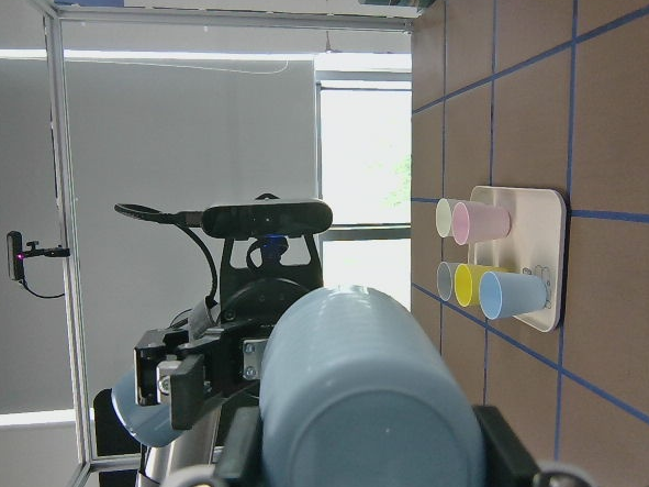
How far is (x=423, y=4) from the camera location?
1.25 m

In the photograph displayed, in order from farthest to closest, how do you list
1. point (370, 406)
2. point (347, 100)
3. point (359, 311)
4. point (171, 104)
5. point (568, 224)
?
point (347, 100) > point (171, 104) > point (568, 224) > point (359, 311) > point (370, 406)

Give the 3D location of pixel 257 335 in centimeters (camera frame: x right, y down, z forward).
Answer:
(-3.7, 5.1, 28.2)

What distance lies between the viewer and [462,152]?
42.85 inches

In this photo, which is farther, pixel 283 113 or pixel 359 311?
pixel 283 113

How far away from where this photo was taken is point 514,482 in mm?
116

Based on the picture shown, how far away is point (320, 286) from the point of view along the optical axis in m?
0.32

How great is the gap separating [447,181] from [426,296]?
1.082 ft

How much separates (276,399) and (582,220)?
0.69m

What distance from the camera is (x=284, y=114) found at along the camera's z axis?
2285 mm

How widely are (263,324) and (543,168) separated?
0.65 metres

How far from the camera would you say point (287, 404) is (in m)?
0.13

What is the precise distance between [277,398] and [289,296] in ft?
0.56

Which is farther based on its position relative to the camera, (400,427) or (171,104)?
(171,104)

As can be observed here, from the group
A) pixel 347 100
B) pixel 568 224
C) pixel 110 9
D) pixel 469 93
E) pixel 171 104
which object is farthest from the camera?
pixel 347 100

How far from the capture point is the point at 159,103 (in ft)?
7.21

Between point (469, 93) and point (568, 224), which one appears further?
point (469, 93)

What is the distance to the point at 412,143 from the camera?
4.656 ft

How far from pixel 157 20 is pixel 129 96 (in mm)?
995

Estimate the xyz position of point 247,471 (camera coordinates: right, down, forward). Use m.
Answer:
(-0.018, 0.054, 0.121)

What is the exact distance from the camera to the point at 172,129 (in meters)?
2.22

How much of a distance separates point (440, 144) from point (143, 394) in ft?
3.53

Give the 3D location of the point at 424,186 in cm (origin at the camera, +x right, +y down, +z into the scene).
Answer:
(26.4, -15.1, 133.6)
